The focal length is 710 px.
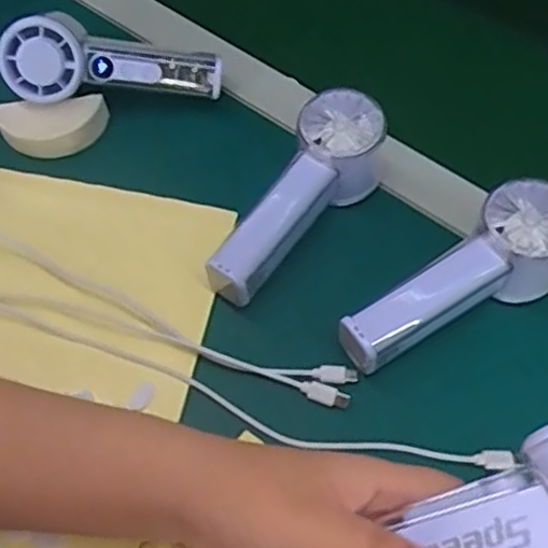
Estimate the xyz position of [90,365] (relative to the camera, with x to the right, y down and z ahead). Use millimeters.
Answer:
(-111, 56, 430)

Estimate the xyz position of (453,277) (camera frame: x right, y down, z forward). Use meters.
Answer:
(0.103, 0.002, 0.413)

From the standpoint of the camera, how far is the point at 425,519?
0.914 ft

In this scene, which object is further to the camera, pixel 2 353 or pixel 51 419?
pixel 2 353

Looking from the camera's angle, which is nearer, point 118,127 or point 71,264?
point 71,264

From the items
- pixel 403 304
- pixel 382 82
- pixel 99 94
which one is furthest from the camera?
pixel 382 82

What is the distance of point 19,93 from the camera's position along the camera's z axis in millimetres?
493

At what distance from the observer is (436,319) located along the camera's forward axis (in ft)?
1.355

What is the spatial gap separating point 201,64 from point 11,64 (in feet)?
0.430

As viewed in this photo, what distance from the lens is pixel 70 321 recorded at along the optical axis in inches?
17.18

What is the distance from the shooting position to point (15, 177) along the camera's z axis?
49.5cm

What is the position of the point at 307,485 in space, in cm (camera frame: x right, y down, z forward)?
(1.3, 8.3, 28.3)

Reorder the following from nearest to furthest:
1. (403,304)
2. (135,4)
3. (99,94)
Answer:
1. (403,304)
2. (99,94)
3. (135,4)

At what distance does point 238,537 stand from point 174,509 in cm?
3.1

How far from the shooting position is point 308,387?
412 mm

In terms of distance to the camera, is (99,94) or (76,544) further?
(99,94)

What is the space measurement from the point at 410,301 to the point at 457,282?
1.17 inches

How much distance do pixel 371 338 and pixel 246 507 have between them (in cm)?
15.0

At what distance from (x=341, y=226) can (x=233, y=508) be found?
25.8 cm

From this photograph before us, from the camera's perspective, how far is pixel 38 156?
50.1 cm

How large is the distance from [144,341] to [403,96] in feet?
3.658

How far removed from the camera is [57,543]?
0.362 metres

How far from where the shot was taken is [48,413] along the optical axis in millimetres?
333
